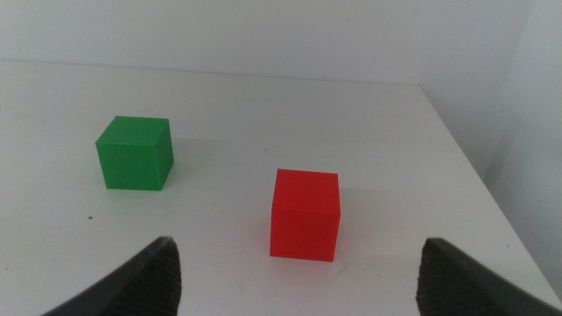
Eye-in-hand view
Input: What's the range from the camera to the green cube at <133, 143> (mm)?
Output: 346 millimeters.
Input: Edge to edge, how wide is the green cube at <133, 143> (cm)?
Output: 7.2 centimeters.
